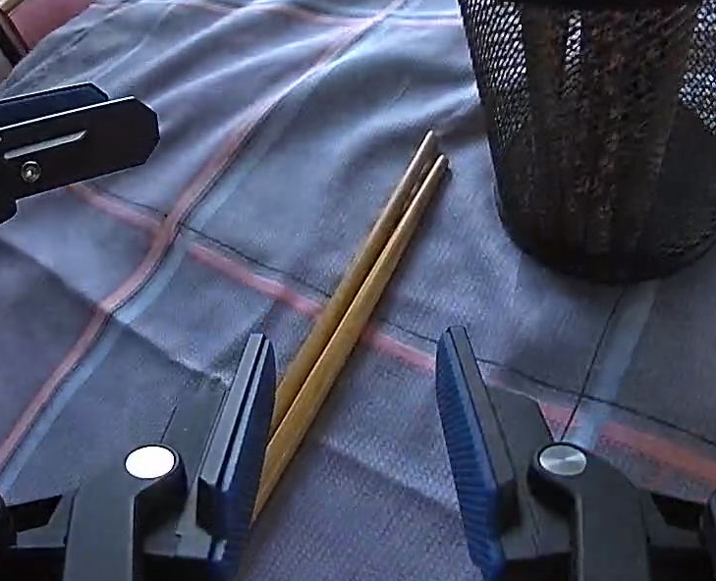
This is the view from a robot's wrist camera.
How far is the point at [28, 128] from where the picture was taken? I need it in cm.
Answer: 12.9 cm or so.
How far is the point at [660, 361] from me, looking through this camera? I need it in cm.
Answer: 14.5 cm.
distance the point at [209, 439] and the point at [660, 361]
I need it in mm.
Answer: They're about 116 mm apart.
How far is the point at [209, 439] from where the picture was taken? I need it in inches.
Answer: Its depth is about 3.6 in.
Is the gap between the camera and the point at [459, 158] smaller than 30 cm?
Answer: Yes
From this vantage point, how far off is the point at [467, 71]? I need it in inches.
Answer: 9.2 in.
